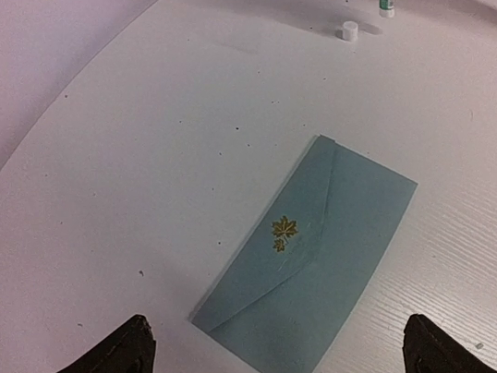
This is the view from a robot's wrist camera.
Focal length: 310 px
Operator: is it lined up with the small gold leaf sticker @ column 285, row 232 within 5 cm or not
Yes or no?
Robot: No
Operator: How far away along the pointing direction is the small gold leaf sticker @ column 285, row 232 from the gripper fingertips?
Robot: Something like 16.9 cm.
Operator: Give the along-axis distance from the fingertip plane to the envelope @ column 309, row 258.
Robot: The envelope @ column 309, row 258 is 14.8 cm ahead.
Operator: The envelope @ column 309, row 258, relative to the gripper: left side or right side?
Robot: The answer is right.
